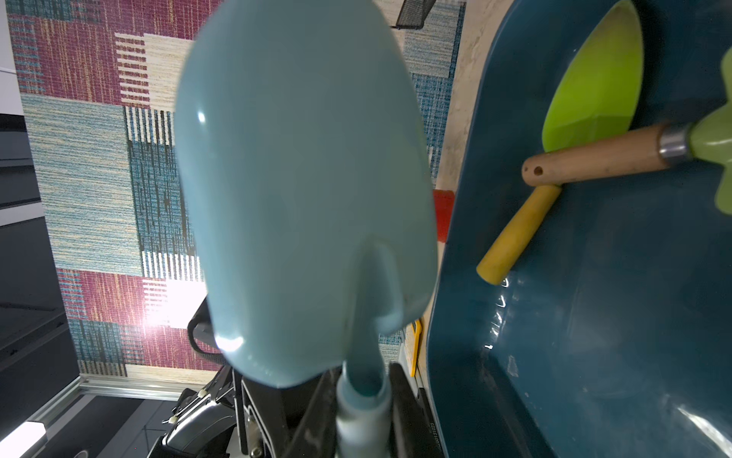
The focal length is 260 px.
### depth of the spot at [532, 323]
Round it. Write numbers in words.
nine inches

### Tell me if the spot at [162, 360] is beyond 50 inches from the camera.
no

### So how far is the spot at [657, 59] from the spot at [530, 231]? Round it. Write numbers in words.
five inches

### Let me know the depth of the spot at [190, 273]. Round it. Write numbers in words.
twenty-seven inches

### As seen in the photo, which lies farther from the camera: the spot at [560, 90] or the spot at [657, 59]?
the spot at [560, 90]

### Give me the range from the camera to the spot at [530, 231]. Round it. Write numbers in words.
nine inches

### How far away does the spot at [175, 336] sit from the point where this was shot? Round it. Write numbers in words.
twenty-nine inches

